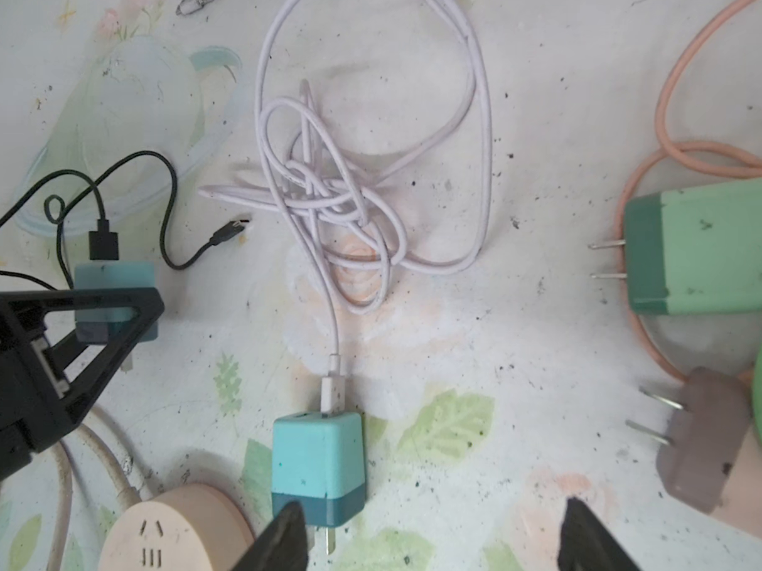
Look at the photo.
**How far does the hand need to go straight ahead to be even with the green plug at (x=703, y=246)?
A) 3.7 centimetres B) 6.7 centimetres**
B

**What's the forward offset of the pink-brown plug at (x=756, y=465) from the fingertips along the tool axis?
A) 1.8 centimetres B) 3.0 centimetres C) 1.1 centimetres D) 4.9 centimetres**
B

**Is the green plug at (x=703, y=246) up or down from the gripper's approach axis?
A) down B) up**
B

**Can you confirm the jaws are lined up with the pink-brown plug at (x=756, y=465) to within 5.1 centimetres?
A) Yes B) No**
B

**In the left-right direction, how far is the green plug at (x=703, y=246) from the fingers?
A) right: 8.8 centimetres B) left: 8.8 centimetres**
A

